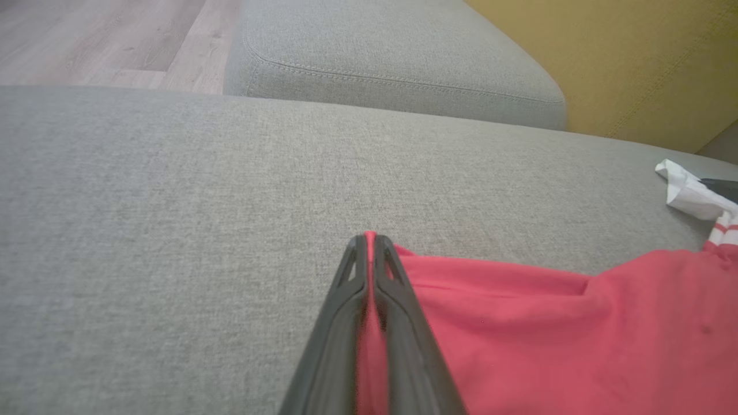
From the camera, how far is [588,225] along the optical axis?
0.558 feet

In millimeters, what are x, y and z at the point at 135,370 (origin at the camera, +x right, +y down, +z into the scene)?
(-72, 47, 84)

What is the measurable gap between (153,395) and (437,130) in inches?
8.76

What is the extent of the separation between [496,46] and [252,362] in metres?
0.579

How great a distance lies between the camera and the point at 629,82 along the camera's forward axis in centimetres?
43.8

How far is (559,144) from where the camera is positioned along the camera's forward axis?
249mm

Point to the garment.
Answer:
(548, 335)

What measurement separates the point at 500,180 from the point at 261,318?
0.164 meters

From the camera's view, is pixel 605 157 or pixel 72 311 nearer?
pixel 72 311

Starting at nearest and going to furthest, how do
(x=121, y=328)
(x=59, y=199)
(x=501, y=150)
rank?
(x=121, y=328) → (x=59, y=199) → (x=501, y=150)

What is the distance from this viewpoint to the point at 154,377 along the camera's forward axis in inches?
3.29

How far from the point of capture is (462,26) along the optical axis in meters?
0.491

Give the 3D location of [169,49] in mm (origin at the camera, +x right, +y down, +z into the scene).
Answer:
(-686, -589, 939)

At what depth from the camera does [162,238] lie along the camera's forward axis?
0.375ft

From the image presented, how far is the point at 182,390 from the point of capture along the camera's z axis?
0.083 m

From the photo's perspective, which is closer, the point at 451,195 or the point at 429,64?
the point at 451,195

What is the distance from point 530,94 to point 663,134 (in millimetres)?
271

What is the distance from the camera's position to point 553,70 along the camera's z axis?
0.554 m
